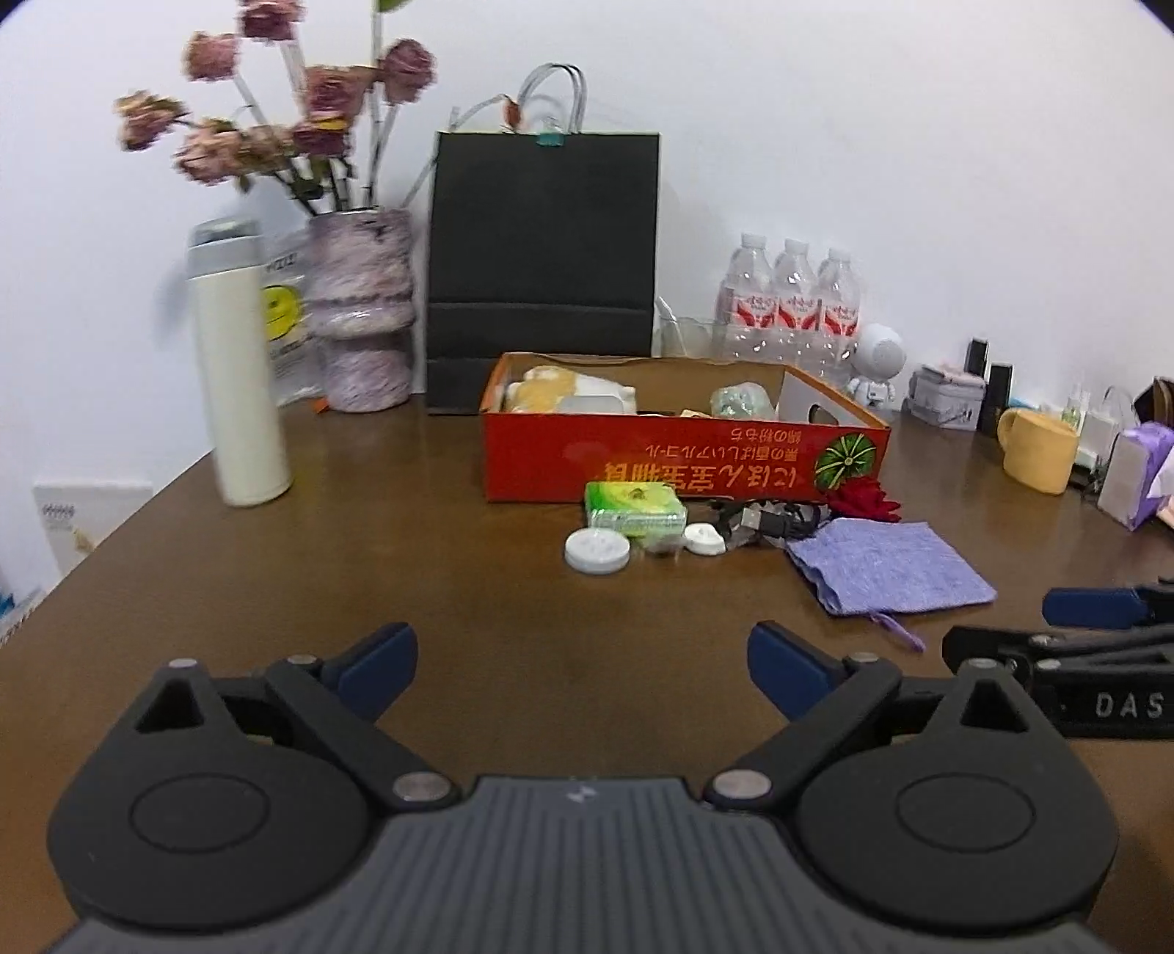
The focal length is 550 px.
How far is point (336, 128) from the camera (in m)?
0.40
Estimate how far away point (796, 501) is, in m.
0.41
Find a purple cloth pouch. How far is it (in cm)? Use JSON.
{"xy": [888, 566], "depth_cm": 31.5}
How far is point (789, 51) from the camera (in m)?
0.53
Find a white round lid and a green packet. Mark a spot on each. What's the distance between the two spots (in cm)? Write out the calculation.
White round lid: at (596, 551), depth ≈ 33.7 cm
Green packet: at (635, 507), depth ≈ 36.8 cm
Gap across the image ≈ 3.8 cm
Depth gap = 36.8 - 33.7 = 3.1 cm
Straight-line distance = √(gap across the image² + depth gap²) = √(3.8² + 3.1²) = 4.9 cm
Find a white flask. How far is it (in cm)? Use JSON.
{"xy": [235, 368], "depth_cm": 34.6}
